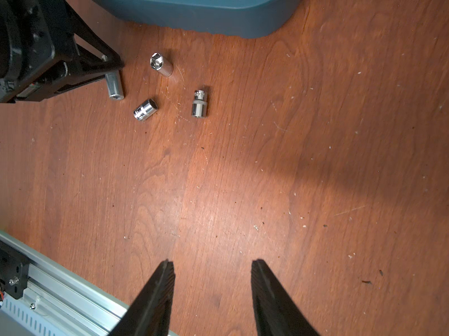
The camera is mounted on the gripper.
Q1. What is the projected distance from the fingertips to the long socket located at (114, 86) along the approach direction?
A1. ~17.9 cm.

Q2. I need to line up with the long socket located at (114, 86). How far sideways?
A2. Left by 12.4 cm.

